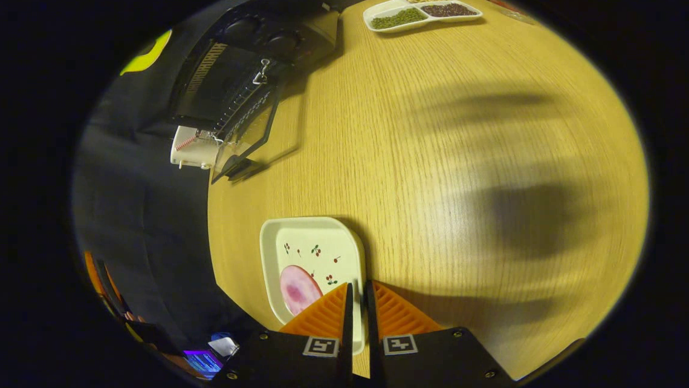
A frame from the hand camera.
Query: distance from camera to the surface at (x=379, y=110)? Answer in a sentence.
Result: It's about 147 millimetres away.
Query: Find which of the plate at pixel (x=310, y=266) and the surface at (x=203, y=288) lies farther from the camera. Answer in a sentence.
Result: The surface at (x=203, y=288) is further.
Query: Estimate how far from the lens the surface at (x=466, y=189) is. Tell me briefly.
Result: About 100 millimetres from the camera.
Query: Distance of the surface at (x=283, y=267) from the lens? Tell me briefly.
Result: Depth: 200 millimetres.
